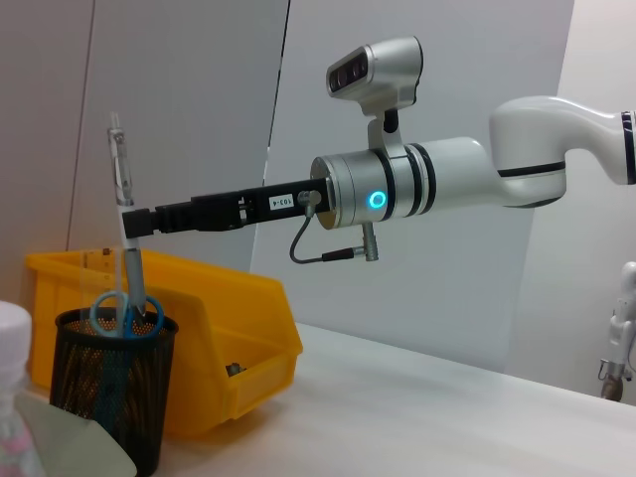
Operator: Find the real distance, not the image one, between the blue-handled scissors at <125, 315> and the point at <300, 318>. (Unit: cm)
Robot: approx. 51.9 cm
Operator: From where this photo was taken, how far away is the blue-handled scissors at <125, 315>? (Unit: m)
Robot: approx. 0.436 m
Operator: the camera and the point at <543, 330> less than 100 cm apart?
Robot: nope
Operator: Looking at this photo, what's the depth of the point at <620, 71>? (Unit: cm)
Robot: approx. 225.2 cm
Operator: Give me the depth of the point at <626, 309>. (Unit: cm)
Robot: approx. 214.9 cm
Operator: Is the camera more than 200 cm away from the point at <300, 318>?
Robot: nope
